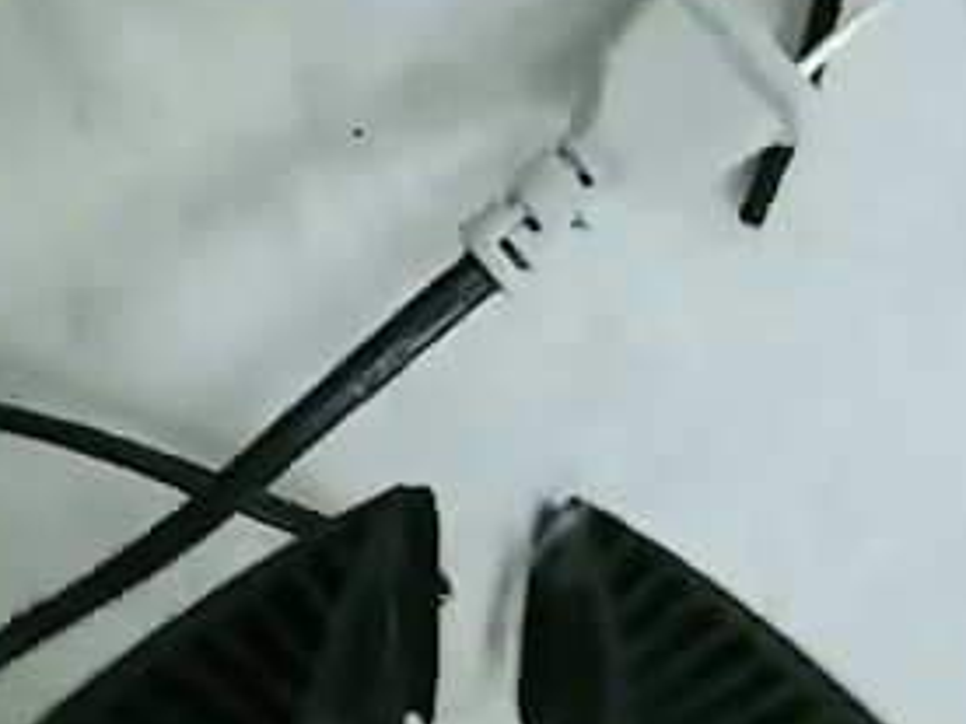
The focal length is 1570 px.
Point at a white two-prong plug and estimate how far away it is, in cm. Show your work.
Position in the image: (698, 96)
Edges: (610, 53), (744, 159)
Size in pixels = sqrt((744 - 610)^2 + (159 - 53)^2) = 171 px
Real size: about 2.0 cm
Distance from the camera = focal length * real size / size in pixels = 1570 * 2.0 / 171 = 18.4 cm
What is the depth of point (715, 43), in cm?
17.6
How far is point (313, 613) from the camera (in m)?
0.12
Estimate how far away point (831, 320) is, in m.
0.20
